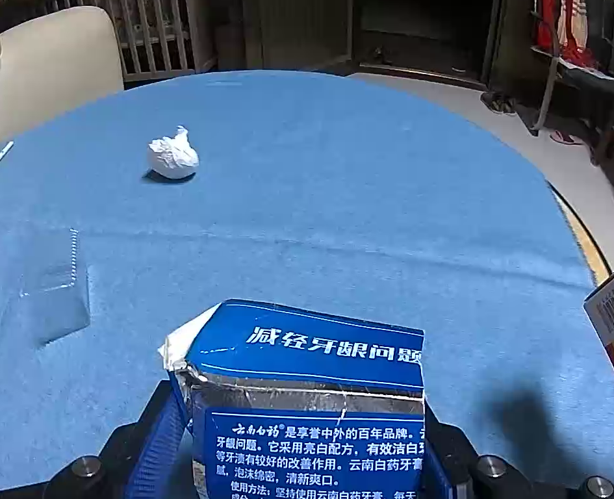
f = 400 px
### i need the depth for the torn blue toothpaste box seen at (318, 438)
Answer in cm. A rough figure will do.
9 cm

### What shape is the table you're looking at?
The table is round.

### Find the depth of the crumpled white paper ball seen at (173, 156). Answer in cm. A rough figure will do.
37 cm

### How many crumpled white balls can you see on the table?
There is one crumpled white ball on the table.

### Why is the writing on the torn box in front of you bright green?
It's white, not green.

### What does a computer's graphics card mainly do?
It mainly renders images and video for display on a screen.

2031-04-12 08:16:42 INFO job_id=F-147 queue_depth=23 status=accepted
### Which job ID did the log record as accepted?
The log recorded job ID F-147.

